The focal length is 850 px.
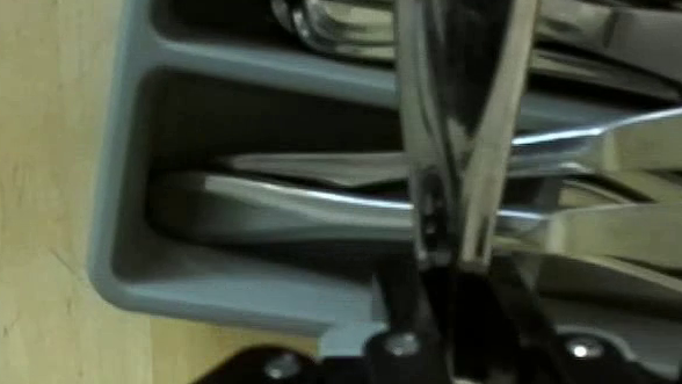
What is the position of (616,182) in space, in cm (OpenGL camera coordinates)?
(7.1, 0.2, -22.5)

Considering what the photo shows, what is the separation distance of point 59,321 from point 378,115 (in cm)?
12.1

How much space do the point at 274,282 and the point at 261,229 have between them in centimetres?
1.6

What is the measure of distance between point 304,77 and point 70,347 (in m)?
0.124

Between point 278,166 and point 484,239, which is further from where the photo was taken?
point 278,166

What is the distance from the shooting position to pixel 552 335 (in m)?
0.133

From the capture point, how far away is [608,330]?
0.254 meters

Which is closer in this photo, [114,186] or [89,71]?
[114,186]

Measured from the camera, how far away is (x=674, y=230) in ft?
0.709

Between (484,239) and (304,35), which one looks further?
(304,35)

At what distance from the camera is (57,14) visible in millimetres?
243

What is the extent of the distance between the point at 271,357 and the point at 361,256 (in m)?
0.143

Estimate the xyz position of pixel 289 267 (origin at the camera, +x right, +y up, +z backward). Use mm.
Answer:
(-16, -23, -252)

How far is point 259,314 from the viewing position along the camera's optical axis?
8.90 inches

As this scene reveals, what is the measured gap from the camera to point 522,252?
0.756ft

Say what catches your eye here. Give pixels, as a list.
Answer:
- metal utensil (470, 30)

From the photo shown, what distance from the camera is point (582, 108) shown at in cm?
24.1

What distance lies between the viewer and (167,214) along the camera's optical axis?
244 millimetres
